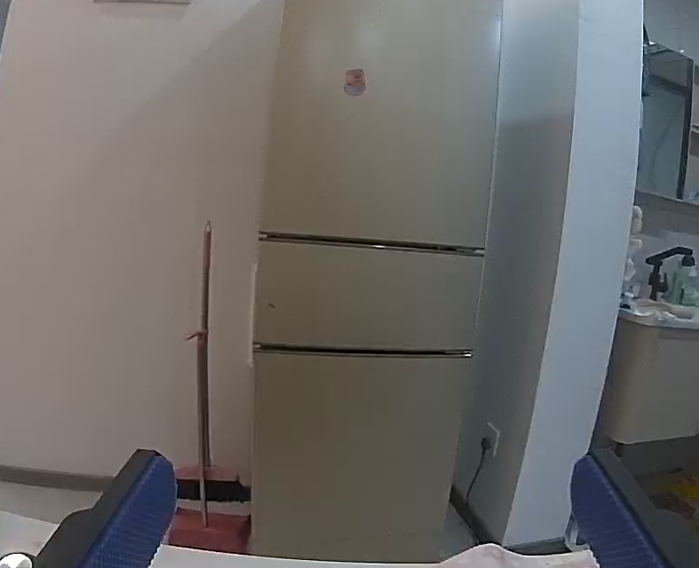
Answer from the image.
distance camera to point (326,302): 4 ft
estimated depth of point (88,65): 5 ft
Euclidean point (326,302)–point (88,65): 4 ft
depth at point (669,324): 5 ft
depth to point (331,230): 4 ft
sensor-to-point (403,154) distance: 4 ft
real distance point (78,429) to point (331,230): 4 ft
